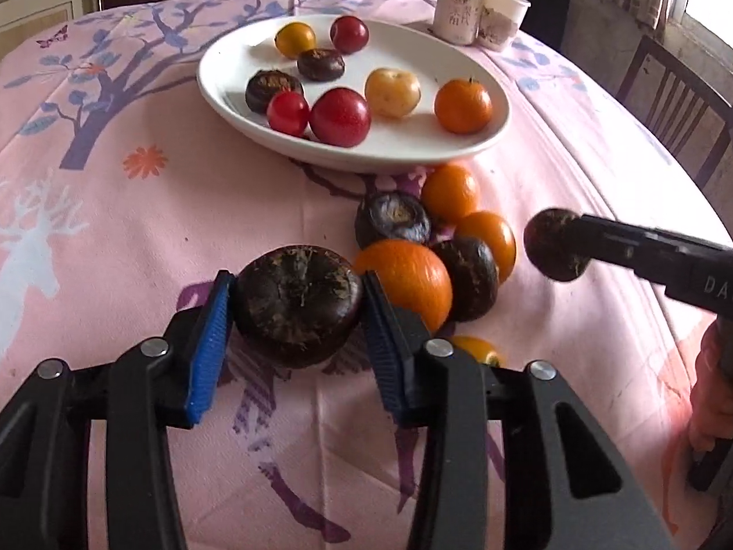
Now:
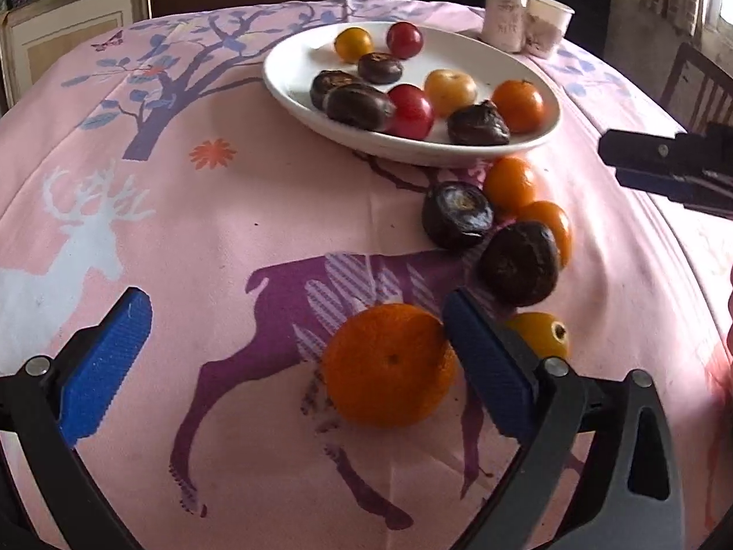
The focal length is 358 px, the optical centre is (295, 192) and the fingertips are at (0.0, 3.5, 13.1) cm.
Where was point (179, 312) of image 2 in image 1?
[112, 332]
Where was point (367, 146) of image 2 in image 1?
[300, 155]
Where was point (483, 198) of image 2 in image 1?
[420, 208]
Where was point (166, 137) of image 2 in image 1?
[102, 143]
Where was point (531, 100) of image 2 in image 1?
[478, 99]
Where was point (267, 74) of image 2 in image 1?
[201, 75]
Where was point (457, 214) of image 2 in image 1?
[391, 228]
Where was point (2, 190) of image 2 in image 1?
out of view
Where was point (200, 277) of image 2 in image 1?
[132, 295]
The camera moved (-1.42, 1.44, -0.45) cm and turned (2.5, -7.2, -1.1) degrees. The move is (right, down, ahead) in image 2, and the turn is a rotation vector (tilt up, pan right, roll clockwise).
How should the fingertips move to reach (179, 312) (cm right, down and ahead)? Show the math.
Match in image 1: (112, 332)
Lens distortion: too large to triangulate
Depth by eye ≈ 15.8 cm
Right of the camera ≈ -5.5 cm
Down from the camera ≈ 5.7 cm
From the fingertips = (right, down, depth) - fingertips = (-5.5, 5.7, 15.8) - (0.0, 3.5, 13.1) = (-5.5, 2.2, 2.7) cm
If I closed now, would that point be between the fingertips? no
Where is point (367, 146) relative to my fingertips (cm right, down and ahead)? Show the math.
Match in image 1: (300, 155)
Lens distortion: small
Without the rotation = (300, 155) rotated by (-2.5, 7.2, 1.1) degrees = (346, 171)
Shift in y = 171 - 146 = 25 px
Pixels from centre = 171 - 192 = -21 px
Depth = (focal length · move down - pixels from centre · move ahead) / shift = (358 · 1.44 - (-21) · (-0.45)) / 25 = (515.52 - 9.45) / 25 = 506.07 / 25 = 20.2 cm
Right of the camera = (x - centre x) · depth / focal length = (367 - 295) · 20.2 / 358 = 4.1 cm
Down from the camera = (y - centre y) · depth / focal length = (146 - 192) · 20.2 / 358 = -2.6 cm
From the fingertips = (right, down, depth) - fingertips = (4.1, -2.6, 20.2) - (0.0, 3.5, 13.1) = (4.1, -6.1, 7.1) cm
If I closed now, would that point be between the fingertips? no
